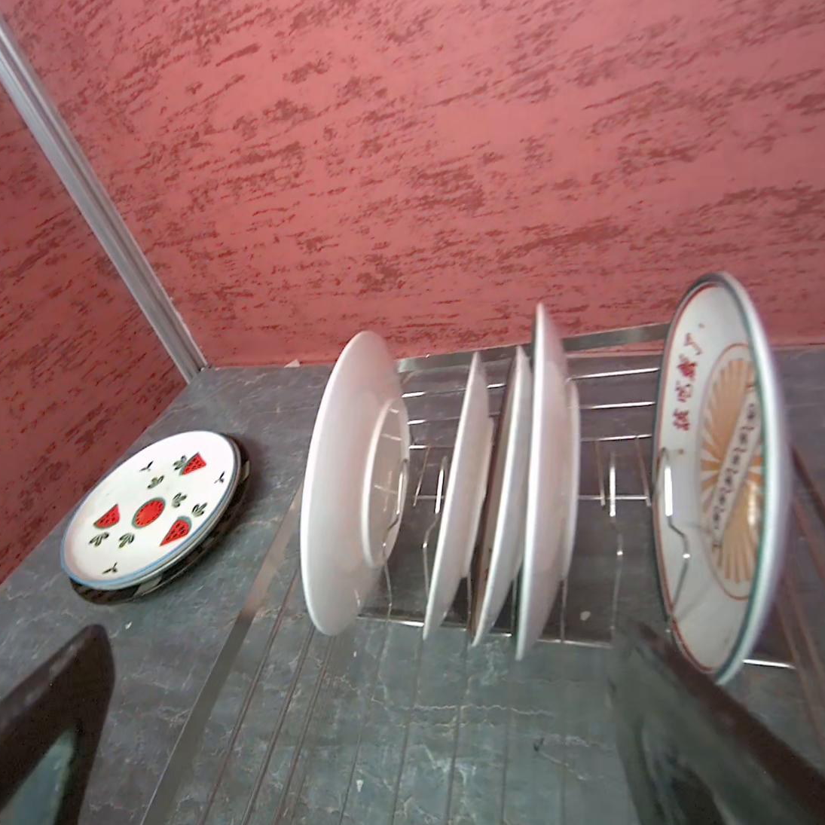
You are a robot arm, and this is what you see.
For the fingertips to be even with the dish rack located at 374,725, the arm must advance 146 mm.
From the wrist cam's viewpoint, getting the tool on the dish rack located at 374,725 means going down.
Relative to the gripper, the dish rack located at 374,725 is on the right.
